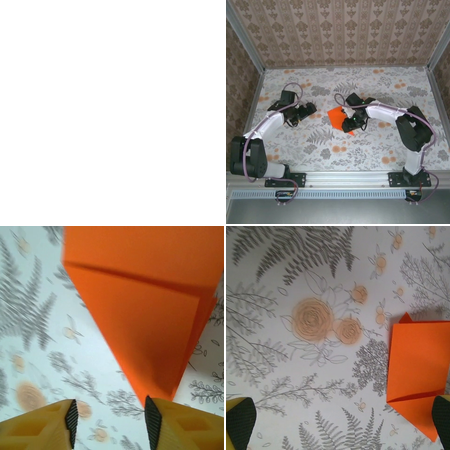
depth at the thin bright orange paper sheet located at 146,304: 10.8 centimeters
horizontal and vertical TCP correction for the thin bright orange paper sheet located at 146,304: 2.0 centimeters to the right and 4.3 centimeters up
